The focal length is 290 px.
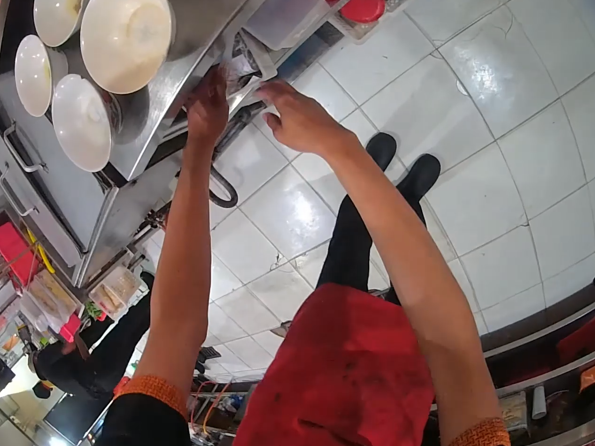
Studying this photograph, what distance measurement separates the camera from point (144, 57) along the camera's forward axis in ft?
0.946

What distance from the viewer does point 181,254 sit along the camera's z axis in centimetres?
34.9

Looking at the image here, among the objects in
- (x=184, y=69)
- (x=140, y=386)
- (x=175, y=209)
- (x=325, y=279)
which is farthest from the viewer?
(x=325, y=279)

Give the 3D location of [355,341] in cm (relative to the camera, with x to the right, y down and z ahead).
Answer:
(12.3, 23.1, 53.6)

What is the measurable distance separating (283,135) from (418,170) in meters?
0.796

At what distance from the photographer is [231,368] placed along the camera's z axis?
2515 millimetres

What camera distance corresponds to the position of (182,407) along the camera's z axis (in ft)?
0.767

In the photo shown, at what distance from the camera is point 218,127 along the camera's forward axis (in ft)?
1.367

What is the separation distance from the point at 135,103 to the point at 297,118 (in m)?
0.229

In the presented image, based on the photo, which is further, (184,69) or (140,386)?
(184,69)

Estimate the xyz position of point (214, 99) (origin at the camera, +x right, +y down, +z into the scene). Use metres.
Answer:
(-0.121, -0.196, 0.409)

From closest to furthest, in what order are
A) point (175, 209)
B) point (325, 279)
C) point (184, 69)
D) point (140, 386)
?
point (140, 386) → point (184, 69) → point (175, 209) → point (325, 279)

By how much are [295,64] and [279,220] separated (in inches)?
31.57

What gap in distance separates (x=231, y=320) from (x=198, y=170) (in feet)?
6.057

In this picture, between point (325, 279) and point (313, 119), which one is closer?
point (313, 119)

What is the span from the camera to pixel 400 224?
0.987 ft

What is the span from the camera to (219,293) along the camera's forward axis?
1.894 m

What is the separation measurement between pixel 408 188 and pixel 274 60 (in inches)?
25.82

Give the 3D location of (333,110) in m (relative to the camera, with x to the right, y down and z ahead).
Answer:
(0.153, -0.437, 1.068)

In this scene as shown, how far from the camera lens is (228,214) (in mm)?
1500

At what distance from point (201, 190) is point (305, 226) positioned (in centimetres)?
106.2

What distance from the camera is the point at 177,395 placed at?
239 millimetres
